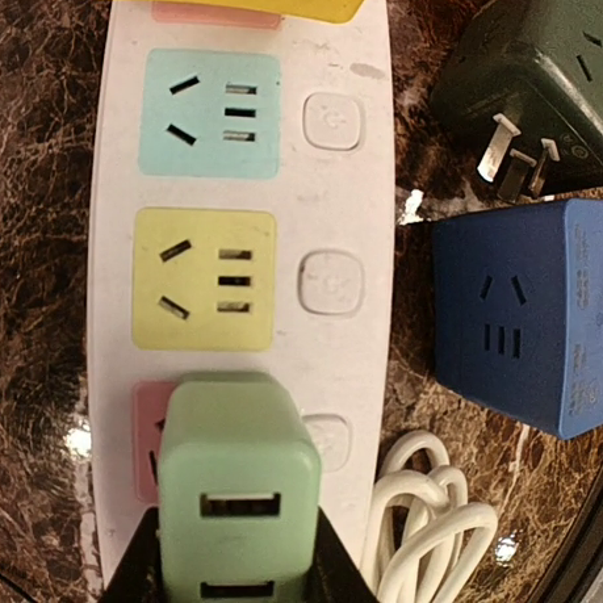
**the move, not forward, that aims the claw at the mint green plug near x=241, y=461?
A) left 0.2 cm / up 3.8 cm B) left 0.2 cm / down 3.8 cm**
A) left 0.2 cm / up 3.8 cm

**left/right + up/down from the gripper axis to the black adapter near x=547, y=74
A) left 7.8 cm / down 10.2 cm B) left 7.8 cm / up 10.2 cm C) right 7.8 cm / up 10.2 cm D) right 7.8 cm / down 10.2 cm**
C) right 7.8 cm / up 10.2 cm

**if the hand moves 3 cm straight ahead, does it still fall short of the long white plastic power strip near x=329, y=196
A) No B) Yes**
B) Yes

**find the forward offset of the black adapter near x=547, y=74 from the fingertips along the gripper's axis
A) 16.4 cm B) 2.1 cm C) 8.2 cm D) 4.1 cm**
D) 4.1 cm

**Does the hand have to go higher or lower in its camera image to point at the long white plastic power strip near x=329, y=196?
A) down B) up**
B) up

**Which way should I jog the tool to line it up with the long white plastic power strip near x=329, y=196, left or right?
A) left B) right**
B) right

